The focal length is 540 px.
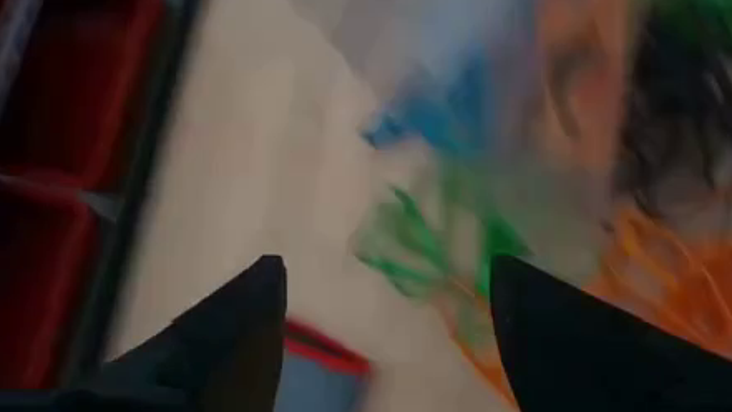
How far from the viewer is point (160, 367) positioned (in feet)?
0.21

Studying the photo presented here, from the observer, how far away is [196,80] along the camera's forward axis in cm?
45.8

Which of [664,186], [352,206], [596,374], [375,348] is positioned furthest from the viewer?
[352,206]

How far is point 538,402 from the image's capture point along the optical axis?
0.09 meters

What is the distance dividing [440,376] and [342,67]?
0.22 m

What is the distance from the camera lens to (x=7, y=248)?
110.4 cm

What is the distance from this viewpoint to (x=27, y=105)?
1.12 meters

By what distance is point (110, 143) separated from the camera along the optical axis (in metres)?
1.14

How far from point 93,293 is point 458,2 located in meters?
0.35

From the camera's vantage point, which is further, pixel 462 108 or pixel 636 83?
pixel 462 108

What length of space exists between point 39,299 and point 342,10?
102.4 centimetres

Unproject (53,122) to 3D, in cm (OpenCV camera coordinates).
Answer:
(-69.1, -18.5, 115.0)

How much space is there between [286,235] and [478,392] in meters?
0.16

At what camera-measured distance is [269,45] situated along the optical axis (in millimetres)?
425

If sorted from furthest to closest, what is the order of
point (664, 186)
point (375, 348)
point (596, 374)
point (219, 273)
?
point (219, 273) → point (375, 348) → point (664, 186) → point (596, 374)

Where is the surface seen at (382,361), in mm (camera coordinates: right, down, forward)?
(9, 87, 304)

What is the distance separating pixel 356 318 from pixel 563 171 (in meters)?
0.14

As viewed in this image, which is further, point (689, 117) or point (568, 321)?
point (689, 117)

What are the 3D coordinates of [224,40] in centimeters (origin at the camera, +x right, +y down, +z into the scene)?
(-12.2, -14.3, 45.5)

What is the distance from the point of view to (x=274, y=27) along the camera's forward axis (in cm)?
42.7

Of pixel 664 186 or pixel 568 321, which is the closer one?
pixel 568 321

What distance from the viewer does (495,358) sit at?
0.28 m
